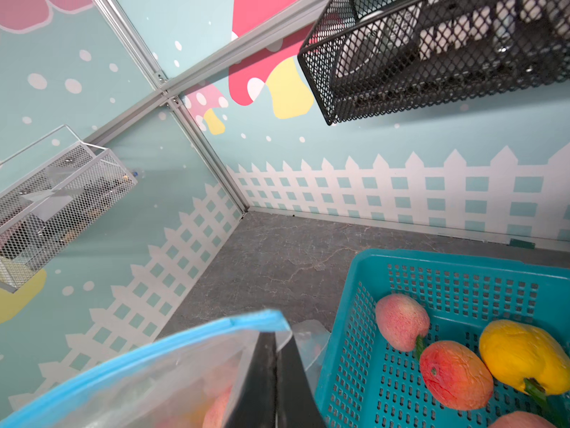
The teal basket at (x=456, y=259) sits 0.34 m from the camera.
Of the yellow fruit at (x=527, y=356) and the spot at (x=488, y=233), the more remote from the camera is the spot at (x=488, y=233).
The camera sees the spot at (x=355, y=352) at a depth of 0.36 m.
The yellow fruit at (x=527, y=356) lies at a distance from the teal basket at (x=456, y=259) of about 0.11 m.
